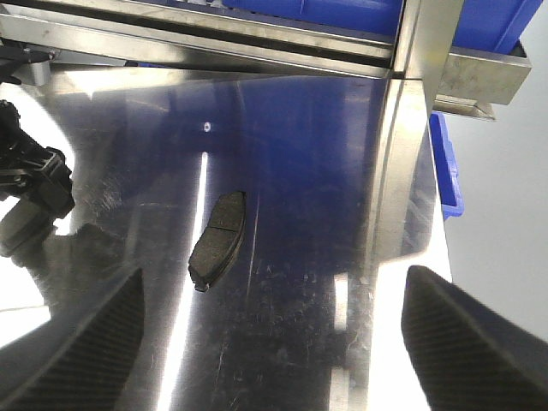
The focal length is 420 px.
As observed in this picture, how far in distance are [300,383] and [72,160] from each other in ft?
1.178

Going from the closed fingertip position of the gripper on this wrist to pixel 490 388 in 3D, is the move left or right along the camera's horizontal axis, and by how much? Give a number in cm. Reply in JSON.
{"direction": "right", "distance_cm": 3.9}

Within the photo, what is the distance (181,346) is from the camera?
0.352 metres

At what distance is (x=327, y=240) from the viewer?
1.372 ft

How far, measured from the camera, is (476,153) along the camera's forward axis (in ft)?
4.925

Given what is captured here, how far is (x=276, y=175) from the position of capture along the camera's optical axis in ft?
1.570

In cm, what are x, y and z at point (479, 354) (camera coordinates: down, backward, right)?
(3.1, -8.2, 3.9)

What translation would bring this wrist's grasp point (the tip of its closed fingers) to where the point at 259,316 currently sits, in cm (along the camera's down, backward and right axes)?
(7.8, -24.7, -1.4)

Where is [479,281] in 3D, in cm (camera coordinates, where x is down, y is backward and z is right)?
(24.9, -118.5, 56.5)

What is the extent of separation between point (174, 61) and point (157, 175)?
0.720 ft

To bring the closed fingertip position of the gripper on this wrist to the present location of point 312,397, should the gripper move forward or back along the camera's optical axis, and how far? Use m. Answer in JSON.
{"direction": "forward", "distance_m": 0.204}

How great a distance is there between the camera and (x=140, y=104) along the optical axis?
0.566m

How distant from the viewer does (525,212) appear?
4.381ft

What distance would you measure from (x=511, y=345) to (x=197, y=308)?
324mm

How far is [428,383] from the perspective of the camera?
4.16 inches

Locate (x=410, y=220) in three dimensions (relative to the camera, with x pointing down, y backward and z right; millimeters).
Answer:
(29, -430, 136)

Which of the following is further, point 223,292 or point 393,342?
point 223,292

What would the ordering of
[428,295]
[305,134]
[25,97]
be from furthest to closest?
1. [25,97]
2. [305,134]
3. [428,295]

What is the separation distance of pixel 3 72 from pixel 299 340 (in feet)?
1.096

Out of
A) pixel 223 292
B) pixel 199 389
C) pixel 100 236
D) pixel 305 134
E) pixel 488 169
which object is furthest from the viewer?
pixel 488 169

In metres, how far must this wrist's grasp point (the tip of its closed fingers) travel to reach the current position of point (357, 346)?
0.257

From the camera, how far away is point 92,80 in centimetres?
60.3

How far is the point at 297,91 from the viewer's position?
0.581 metres

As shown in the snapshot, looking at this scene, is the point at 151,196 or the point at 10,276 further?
the point at 151,196

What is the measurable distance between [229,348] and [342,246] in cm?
14.3

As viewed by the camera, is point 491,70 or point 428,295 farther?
point 491,70
